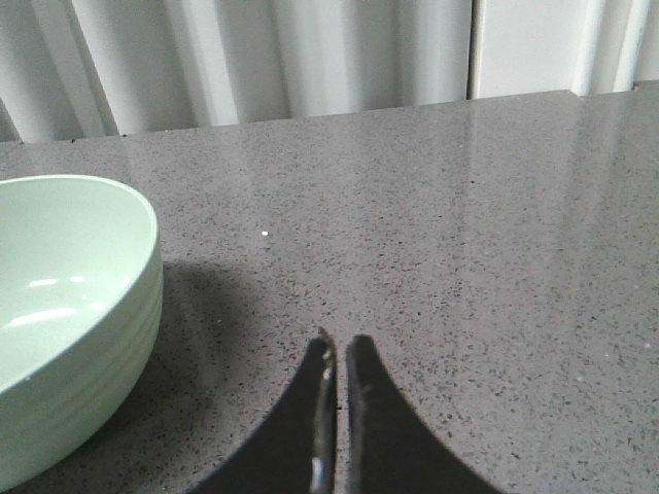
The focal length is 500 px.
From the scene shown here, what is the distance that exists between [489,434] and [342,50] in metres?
0.457

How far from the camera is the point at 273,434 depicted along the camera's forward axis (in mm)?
76

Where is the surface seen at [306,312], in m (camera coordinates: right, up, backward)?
(-0.018, -0.051, -0.334)

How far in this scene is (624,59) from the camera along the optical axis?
56.6 cm

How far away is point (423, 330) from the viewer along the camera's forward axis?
12.23 inches

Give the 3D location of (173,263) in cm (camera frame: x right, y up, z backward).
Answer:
(-12.5, -2.2, -39.3)

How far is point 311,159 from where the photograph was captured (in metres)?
0.524

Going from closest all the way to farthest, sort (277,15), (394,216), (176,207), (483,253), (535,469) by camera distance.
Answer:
(535,469) < (483,253) < (394,216) < (176,207) < (277,15)

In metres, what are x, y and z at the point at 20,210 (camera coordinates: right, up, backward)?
(-0.196, 0.016, -0.318)

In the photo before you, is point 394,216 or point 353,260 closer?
point 353,260

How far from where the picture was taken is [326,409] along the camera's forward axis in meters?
0.083

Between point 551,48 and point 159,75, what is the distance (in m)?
0.456

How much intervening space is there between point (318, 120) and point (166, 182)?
7.85 inches

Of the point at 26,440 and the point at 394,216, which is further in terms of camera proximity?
the point at 394,216

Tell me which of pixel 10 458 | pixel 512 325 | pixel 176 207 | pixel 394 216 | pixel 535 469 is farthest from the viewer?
pixel 176 207

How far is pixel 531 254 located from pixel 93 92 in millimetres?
533

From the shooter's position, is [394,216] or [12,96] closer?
[394,216]

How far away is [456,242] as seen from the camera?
381mm

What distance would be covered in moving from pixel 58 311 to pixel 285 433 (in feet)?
1.010

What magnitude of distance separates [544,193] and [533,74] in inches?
9.17

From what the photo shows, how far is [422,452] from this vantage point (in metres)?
0.070

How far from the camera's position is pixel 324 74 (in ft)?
1.983

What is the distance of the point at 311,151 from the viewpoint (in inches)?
21.19
